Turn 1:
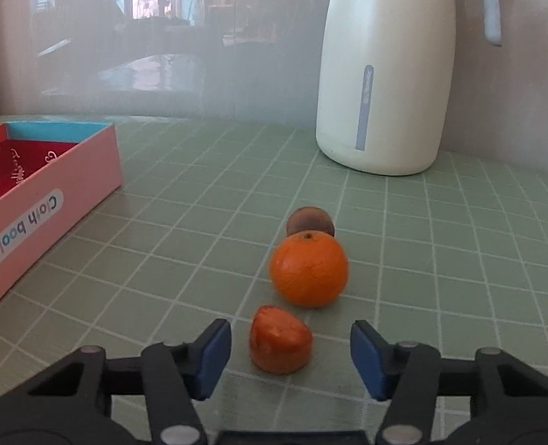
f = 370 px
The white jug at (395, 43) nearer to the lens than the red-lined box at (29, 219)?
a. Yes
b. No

b

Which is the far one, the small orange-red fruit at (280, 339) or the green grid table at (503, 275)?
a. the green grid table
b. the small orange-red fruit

a

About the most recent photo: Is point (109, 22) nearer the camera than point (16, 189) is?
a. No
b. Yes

a

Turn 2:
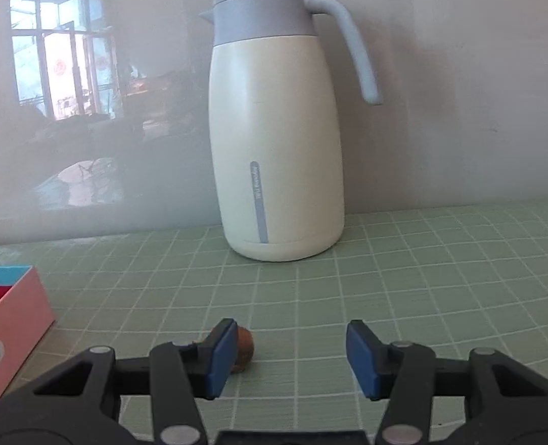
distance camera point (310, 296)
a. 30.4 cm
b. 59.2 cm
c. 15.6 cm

a

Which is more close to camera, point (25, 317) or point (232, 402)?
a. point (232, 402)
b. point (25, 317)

a

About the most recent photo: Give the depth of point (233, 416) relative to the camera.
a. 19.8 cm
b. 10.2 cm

a

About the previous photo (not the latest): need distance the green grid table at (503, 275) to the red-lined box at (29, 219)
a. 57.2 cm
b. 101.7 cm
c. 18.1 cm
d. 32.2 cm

d

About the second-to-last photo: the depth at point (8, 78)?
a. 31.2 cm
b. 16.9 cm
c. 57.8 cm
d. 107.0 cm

c

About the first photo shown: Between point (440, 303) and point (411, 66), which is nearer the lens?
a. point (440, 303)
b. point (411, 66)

a

